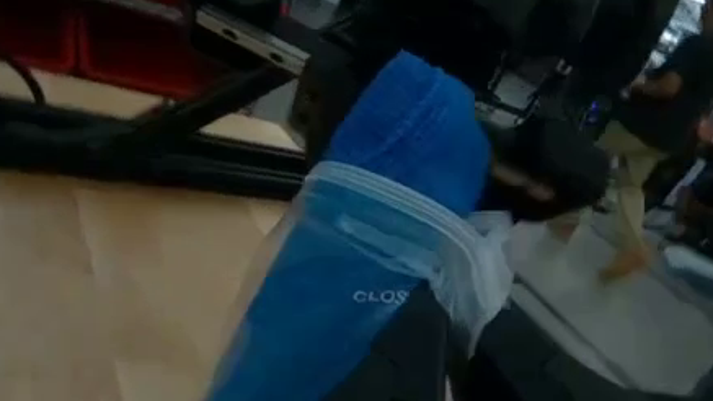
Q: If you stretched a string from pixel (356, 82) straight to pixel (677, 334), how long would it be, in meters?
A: That's roughly 3.403 meters.
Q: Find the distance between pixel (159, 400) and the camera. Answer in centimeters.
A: 26.4 centimeters from the camera.
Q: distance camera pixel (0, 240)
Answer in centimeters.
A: Somewhere near 31.3 centimeters.
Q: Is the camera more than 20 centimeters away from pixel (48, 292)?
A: yes
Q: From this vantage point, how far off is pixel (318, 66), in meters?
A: Somewhere near 0.209 meters.
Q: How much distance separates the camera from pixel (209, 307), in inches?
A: Its depth is about 13.2 inches.
